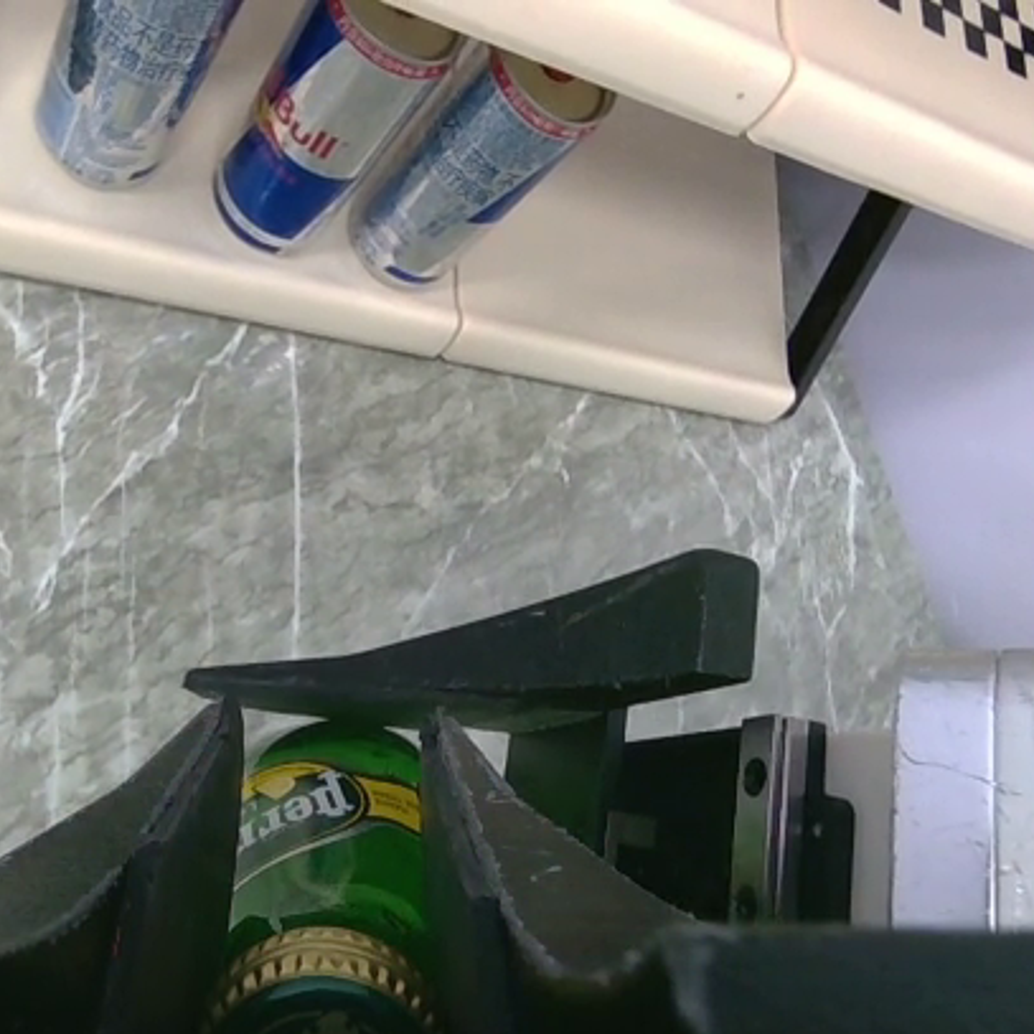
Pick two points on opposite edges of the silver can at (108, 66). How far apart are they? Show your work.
Actual size ≈ 4.8 cm
Endpoints: (57, 42), (185, 103)
Apparent size = √((185 − 57)² + (103 − 42)²) = 142 px
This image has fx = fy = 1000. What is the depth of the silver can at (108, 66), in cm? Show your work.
Depth = focal length × actual size ÷ apparent size = 1000 × 4.8 ÷ 142 = 33.8 cm
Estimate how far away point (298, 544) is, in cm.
45.8
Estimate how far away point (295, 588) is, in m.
0.455
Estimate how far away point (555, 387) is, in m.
0.538
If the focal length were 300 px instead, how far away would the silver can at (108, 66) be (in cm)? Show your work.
Depth = focal length × actual size ÷ apparent size = 300 × 4.8 ÷ 142 = 10.1 cm
